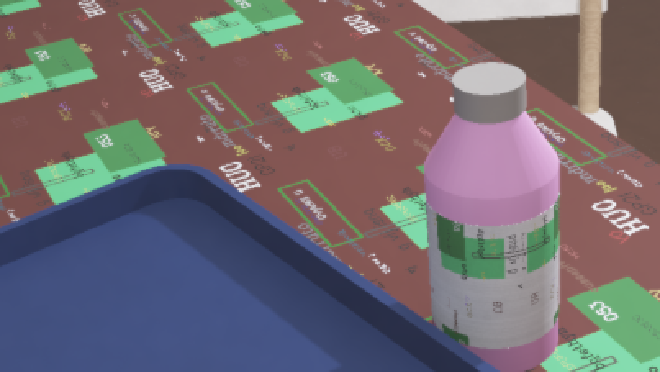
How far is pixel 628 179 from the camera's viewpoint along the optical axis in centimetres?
71.2

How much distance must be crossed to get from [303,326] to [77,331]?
11.0 cm

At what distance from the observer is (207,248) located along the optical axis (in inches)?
26.95

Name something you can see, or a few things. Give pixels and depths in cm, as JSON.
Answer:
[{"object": "bottle", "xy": [495, 223], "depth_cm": 53.7}]

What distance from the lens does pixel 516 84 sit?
52.9cm

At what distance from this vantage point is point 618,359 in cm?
57.9

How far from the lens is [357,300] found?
2.018 feet

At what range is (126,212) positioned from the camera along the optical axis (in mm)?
722

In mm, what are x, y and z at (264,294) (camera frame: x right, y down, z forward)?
(-32, 53, 643)

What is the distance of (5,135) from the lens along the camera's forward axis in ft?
2.713

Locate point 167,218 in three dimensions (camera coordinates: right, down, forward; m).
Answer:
(-0.089, 0.018, 0.714)

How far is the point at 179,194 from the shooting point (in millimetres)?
731
